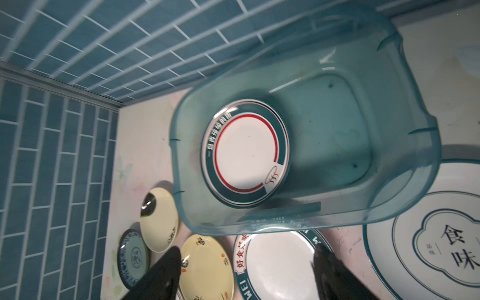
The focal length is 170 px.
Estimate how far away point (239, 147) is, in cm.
33.1
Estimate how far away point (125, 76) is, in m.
0.47
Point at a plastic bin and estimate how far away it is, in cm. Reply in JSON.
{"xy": [329, 70], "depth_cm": 28.6}
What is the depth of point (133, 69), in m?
0.43
